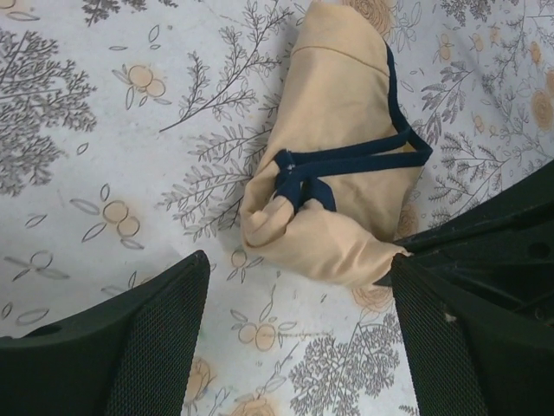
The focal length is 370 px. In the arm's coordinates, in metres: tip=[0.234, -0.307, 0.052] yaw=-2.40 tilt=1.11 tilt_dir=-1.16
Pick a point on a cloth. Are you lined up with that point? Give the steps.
Cloth: at (101, 140)
Spot straight below the gripper: (285, 259)
Gap right in the image ≈ -0.071 m
Gap up in the image ≈ 0.048 m
Image right, in the arm's axes = (cos(yaw), sin(yaw)) = (cos(-2.40), sin(-2.40)) = (-0.737, -0.675)
Image up, in the arm's axes = (-sin(yaw), cos(yaw)) = (0.675, -0.737)
Move = gap right · image right + gap up · image up = -0.071 · (-0.737, -0.675) + 0.048 · (0.675, -0.737) = (0.085, 0.013) m
Goal = tip + move = (0.234, -0.307) + (0.085, 0.013) = (0.319, -0.294) m
Distance to move = √(0.085² + 0.013²) = 0.086 m
Lined up (within 0.02 m)? 0.086 ≥ 0.02, so no
